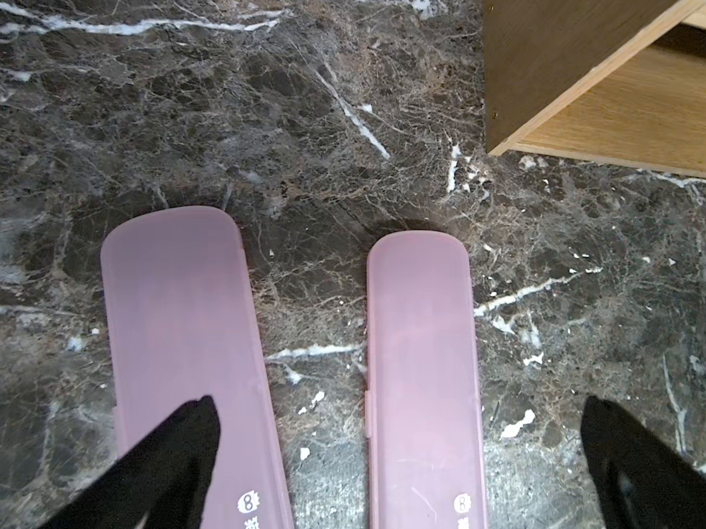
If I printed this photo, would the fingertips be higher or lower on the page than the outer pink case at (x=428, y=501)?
Higher.
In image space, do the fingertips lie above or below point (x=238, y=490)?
Above.
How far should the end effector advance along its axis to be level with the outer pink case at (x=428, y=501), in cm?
6.2 cm.
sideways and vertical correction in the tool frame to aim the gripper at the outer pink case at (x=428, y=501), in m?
Right: 0.013 m, down: 0.161 m.
